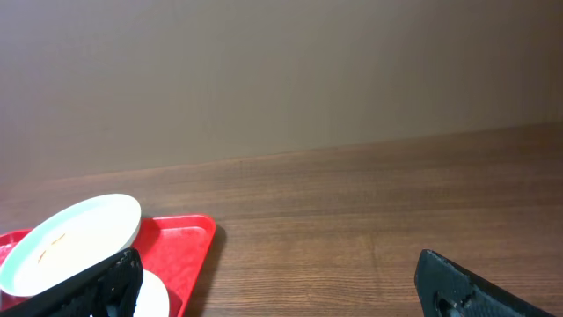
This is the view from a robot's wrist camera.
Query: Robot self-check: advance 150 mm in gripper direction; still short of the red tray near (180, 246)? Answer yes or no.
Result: yes
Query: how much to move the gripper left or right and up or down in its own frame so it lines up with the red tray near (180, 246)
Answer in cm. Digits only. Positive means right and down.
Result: -13.8, 20.7
